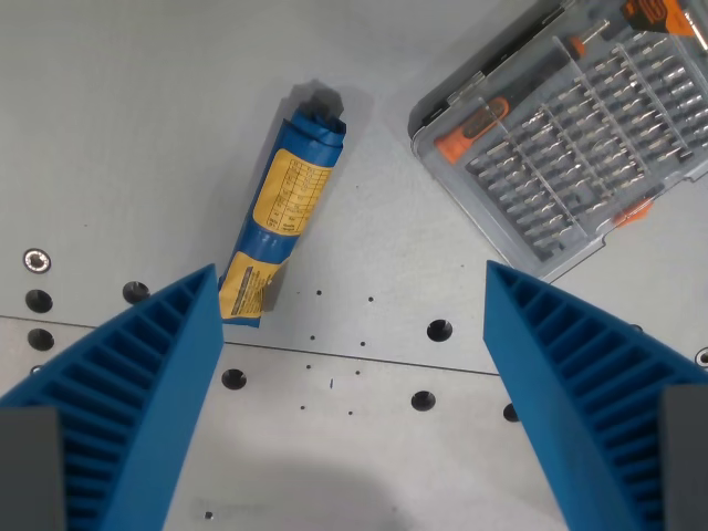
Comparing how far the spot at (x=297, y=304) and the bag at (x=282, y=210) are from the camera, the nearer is the bag at (x=282, y=210).
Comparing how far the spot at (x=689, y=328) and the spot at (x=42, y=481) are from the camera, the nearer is the spot at (x=42, y=481).
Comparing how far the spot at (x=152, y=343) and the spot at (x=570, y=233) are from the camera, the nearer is the spot at (x=152, y=343).
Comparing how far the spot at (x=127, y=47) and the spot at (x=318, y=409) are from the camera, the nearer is the spot at (x=127, y=47).
